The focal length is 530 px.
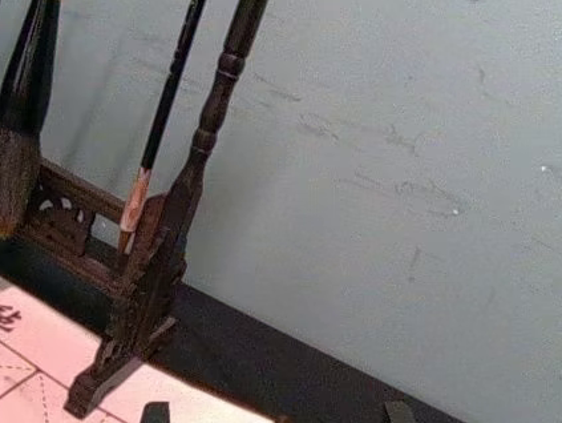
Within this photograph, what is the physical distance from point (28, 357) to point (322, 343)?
0.226 m

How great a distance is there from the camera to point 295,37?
0.380 meters

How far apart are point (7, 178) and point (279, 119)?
194 mm

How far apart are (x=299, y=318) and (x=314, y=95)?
176 millimetres

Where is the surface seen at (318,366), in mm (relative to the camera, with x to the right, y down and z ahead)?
(29, 122, 405)

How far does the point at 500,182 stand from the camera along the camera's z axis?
1.210 ft

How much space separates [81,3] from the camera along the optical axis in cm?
41.3

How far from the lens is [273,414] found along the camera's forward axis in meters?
0.337

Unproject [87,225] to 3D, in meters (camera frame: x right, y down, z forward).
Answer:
(-0.116, 0.008, 0.308)

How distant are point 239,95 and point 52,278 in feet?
0.641

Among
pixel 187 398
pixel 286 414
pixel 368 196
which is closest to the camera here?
pixel 187 398

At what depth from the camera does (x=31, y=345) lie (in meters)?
0.309

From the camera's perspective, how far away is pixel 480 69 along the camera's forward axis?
0.356 meters

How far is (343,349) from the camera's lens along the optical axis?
42.4 centimetres

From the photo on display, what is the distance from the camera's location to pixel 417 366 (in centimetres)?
41.2

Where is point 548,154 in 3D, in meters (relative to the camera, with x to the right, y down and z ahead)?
(0.176, -0.037, 0.358)

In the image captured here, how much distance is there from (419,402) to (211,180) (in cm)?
24.2

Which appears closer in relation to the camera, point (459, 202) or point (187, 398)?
point (187, 398)

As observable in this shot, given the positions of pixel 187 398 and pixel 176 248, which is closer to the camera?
pixel 176 248

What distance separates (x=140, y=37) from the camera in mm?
408

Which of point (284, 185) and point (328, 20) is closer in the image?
point (328, 20)

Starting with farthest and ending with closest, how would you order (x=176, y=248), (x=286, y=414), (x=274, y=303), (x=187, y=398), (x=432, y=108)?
(x=274, y=303) > (x=432, y=108) > (x=286, y=414) > (x=187, y=398) > (x=176, y=248)

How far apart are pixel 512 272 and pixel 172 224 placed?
0.247m
